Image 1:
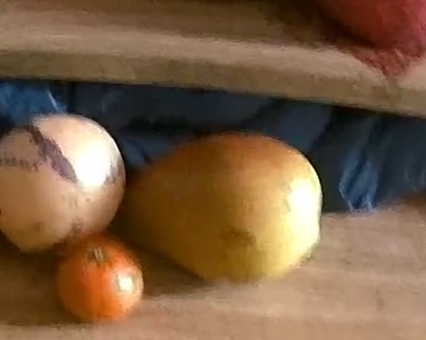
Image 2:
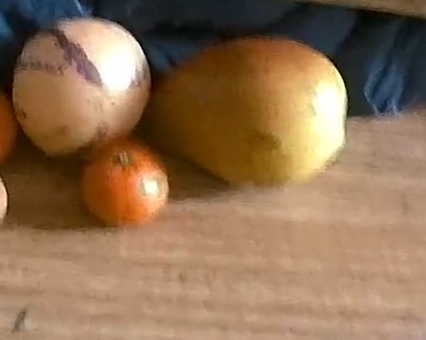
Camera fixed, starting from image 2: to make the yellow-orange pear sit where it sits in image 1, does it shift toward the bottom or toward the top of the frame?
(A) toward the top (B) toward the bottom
B
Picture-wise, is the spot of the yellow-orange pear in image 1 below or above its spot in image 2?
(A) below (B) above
A
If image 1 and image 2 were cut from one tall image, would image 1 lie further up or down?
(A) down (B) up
B
